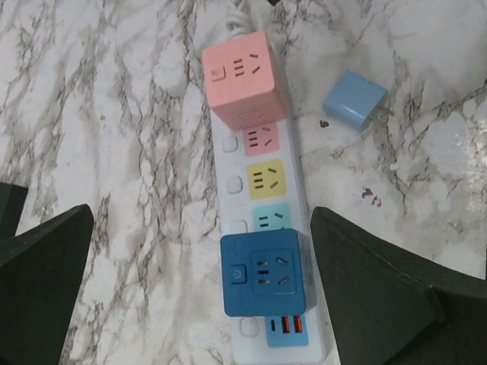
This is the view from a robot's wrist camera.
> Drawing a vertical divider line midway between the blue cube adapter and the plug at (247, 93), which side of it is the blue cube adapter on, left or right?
right
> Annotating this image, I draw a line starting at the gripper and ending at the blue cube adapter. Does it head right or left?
right
